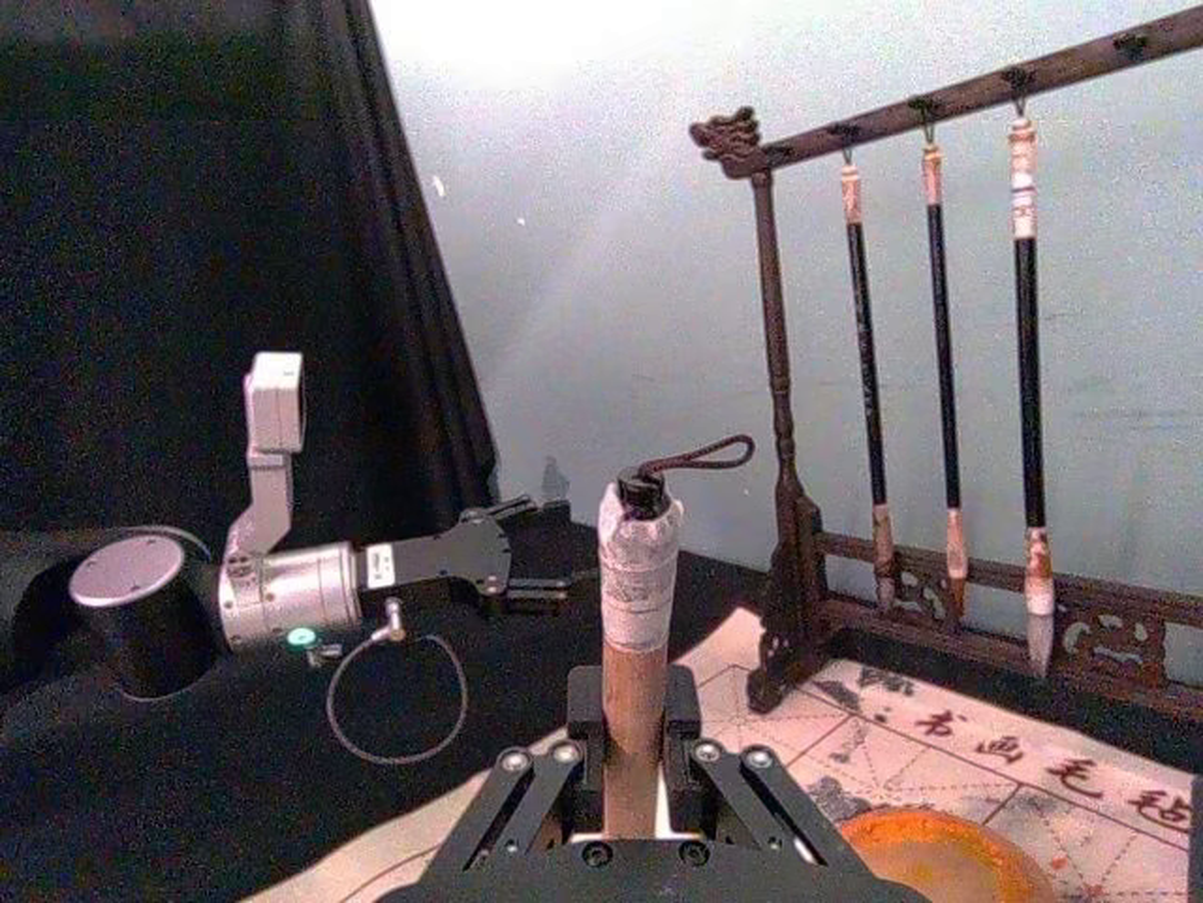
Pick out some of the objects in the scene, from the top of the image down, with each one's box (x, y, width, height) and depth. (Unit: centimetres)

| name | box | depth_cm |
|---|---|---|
| black curtain | [0, 0, 494, 547] | 89.8 |
| dark wooden brush rack | [690, 8, 513, 722] | 35.1 |
| calligraphy brush | [1009, 100, 46, 577] | 35.5 |
| white calligraphy mat | [254, 610, 938, 293] | 34.4 |
| orange dish | [840, 809, 216, 94] | 32.6 |

